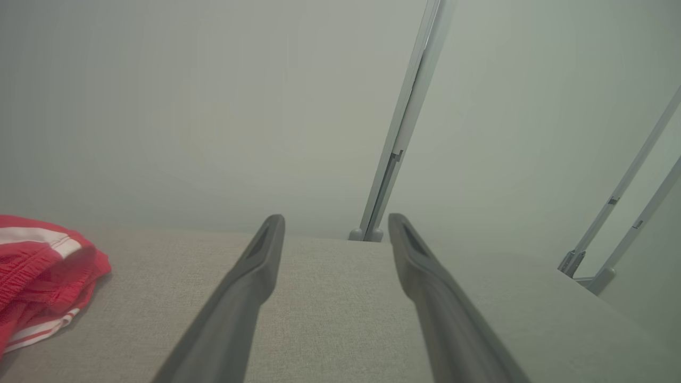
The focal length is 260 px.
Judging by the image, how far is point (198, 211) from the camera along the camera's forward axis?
662mm

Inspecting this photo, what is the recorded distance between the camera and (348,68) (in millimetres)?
608

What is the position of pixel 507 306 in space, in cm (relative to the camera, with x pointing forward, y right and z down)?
(40.6, 26.4, 16.5)

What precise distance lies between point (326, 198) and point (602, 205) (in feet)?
3.711

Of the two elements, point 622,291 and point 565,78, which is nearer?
point 565,78

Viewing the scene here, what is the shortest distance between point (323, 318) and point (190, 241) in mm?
235

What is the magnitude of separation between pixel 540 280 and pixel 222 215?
2.456 ft

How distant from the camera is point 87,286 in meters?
0.258

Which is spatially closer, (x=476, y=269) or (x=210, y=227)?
(x=476, y=269)

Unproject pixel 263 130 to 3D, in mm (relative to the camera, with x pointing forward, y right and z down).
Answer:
(620, -183, -170)

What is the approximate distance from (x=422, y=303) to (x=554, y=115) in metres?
1.006

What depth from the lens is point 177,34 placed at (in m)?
0.498

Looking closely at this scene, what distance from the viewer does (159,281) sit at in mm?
303

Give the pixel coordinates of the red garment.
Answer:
(36, 271)

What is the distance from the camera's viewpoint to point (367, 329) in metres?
0.305

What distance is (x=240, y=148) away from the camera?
623mm

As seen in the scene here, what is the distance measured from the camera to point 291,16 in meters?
0.535

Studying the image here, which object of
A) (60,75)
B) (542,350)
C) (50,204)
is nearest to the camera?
(542,350)
